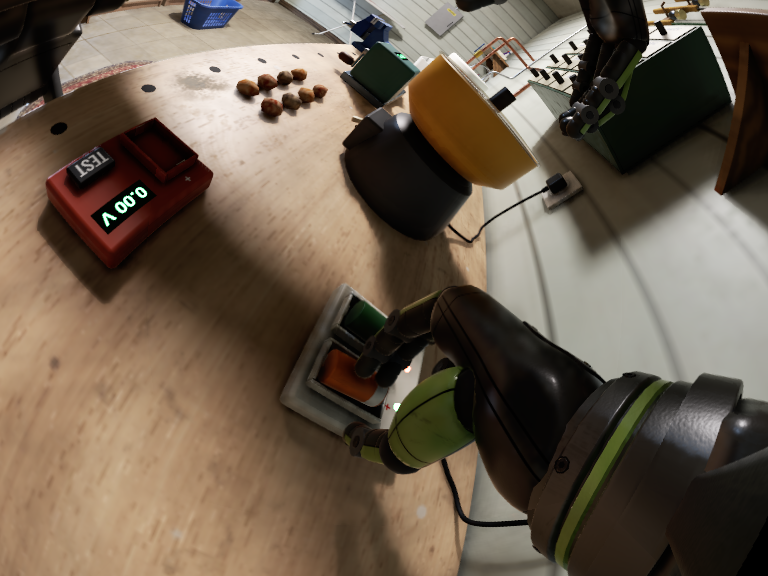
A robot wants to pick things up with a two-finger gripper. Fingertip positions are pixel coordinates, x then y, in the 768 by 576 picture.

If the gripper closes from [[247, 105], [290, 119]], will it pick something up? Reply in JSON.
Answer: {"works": true}

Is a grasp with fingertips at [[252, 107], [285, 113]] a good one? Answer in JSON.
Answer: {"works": true}

